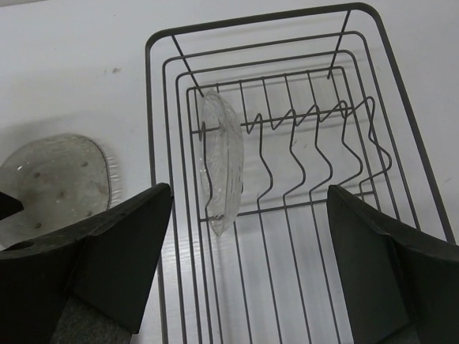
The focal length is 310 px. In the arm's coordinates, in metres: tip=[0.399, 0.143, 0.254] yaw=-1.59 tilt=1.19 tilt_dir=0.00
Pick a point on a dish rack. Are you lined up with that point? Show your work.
Dish rack: at (310, 78)
Where the gripper would land if it went straight down: (267, 229)
Offset right in the picture ~ 0.059 m
Offset up in the picture ~ 0.200 m
Picture right, in the arm's axes = (cos(yaw), sin(yaw)) = (cos(-1.59), sin(-1.59)) = (-0.019, -1.000)
Picture up, in the arm's axes = (-sin(yaw), cos(yaw)) = (1.000, -0.019)
Move = offset right * picture right + offset up * picture up = 0.059 * (-0.019, -1.000) + 0.200 * (1.000, -0.019) = (0.199, -0.063) m
New position = tip + move = (0.399, 0.143) + (0.199, -0.063) = (0.598, 0.080) m
Length of the move = sqrt(0.199**2 + (-0.063)**2) = 0.209 m
Lined up (within 0.02 m)? 0.209 >= 0.02, so no
